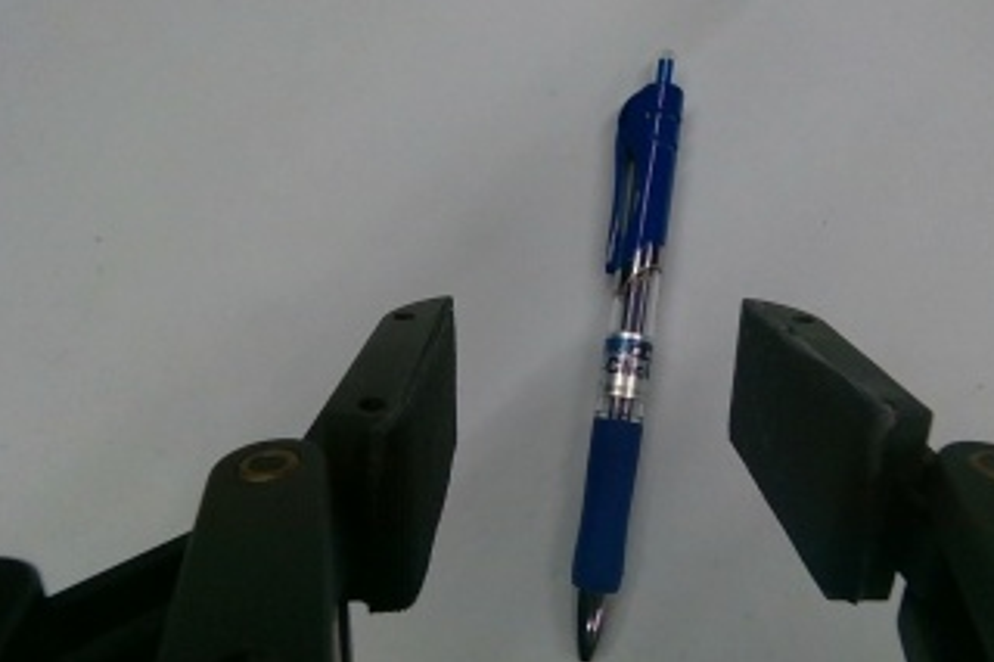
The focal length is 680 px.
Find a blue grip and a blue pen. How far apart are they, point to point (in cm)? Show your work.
Blue grip: pixel (613, 442), depth ≈ 15.5 cm
Blue pen: pixel (650, 110), depth ≈ 16.9 cm
Gap across the image ≈ 8.2 cm
Depth gap = 16.9 - 15.5 = 1.4 cm
Straight-line distance = √(gap across the image² + depth gap²) = √(8.2² + 1.4²) = 8.3 cm
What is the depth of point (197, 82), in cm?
19.0
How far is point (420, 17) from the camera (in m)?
0.189
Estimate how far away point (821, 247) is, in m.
0.170
